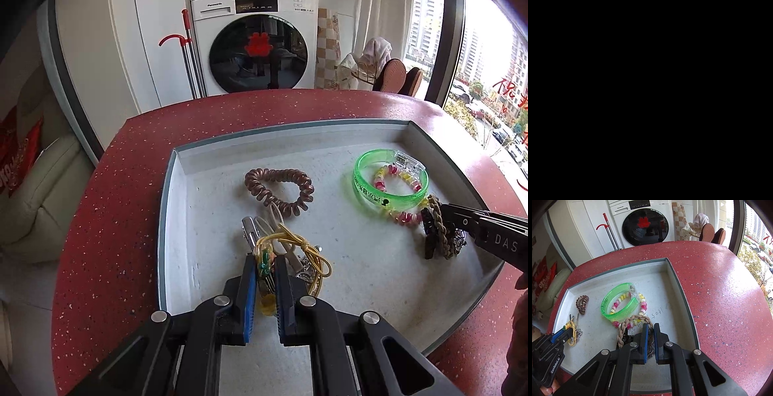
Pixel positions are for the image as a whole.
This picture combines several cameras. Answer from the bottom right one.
So how far away from us is the spot at pixel x=648, y=269 in this picture in cm? 18.7
So how far away from us is the spot at pixel x=696, y=266 in this picture in cm? 19.6
So how far away from us is the spot at pixel x=643, y=362 in this picture in cm? 6.2
So how far away from us is the spot at pixel x=668, y=291 in this picture in cm? 16.3
So how far away from us is the spot at pixel x=660, y=304 in this picture in cm? 15.3
So how far away from us is the spot at pixel x=671, y=251 in this picture in cm? 24.6
Report the depth value at the spot at pixel x=699, y=254. [cm] 22.5
What distance is there between the spot at pixel x=648, y=269 and the spot at pixel x=668, y=291 in cm? 6.7
